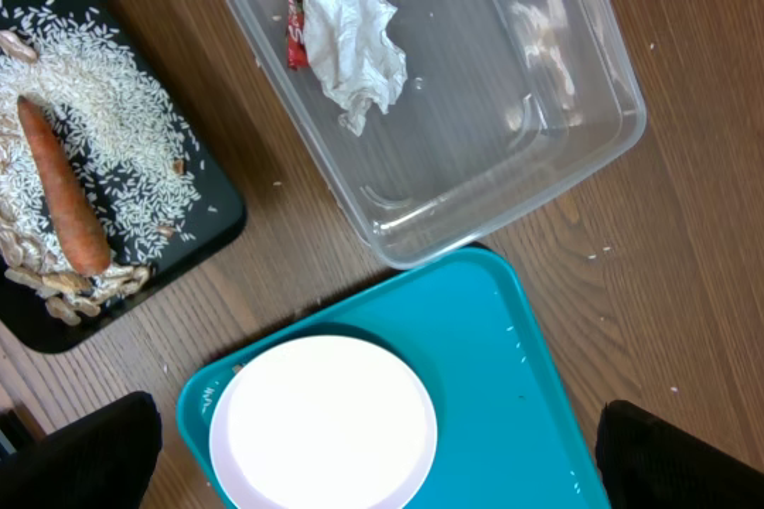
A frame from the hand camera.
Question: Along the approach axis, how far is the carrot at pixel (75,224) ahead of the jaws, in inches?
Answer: That'd be 8.6 in.

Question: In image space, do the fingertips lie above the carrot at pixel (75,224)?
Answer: No.

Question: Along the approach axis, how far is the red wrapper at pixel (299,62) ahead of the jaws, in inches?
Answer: That'd be 10.9 in.

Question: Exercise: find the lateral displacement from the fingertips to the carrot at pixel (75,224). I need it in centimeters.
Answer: From here, 20.9 cm left.

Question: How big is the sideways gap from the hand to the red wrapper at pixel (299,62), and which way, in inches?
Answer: Estimate: 2.3 in left.

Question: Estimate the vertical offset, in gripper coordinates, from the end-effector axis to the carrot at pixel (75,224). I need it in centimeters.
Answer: Move 4.5 cm down.

